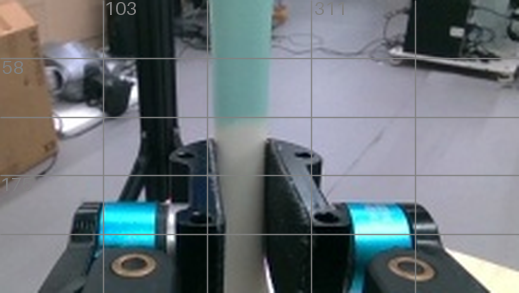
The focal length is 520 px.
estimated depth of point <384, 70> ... 10.2 feet.
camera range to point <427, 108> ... 8.5 feet.
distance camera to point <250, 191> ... 0.3 feet.
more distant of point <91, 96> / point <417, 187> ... Point <91, 96>.
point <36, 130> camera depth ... 6.3 feet.
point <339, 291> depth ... 0.3 feet.
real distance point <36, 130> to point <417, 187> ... 4.7 feet.
